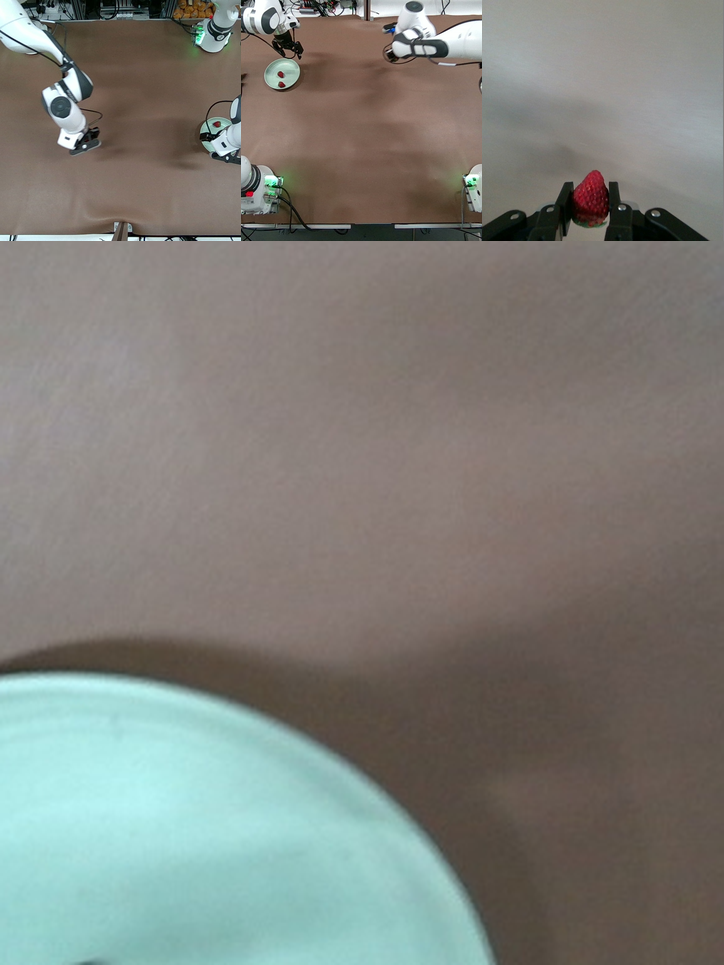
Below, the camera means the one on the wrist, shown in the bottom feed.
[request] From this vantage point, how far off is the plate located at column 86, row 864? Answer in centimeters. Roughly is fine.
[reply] Its depth is about 24 centimeters.
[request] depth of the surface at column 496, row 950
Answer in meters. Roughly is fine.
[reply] Maybe 0.25 meters.
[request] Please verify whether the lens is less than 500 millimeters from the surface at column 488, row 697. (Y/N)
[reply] Y
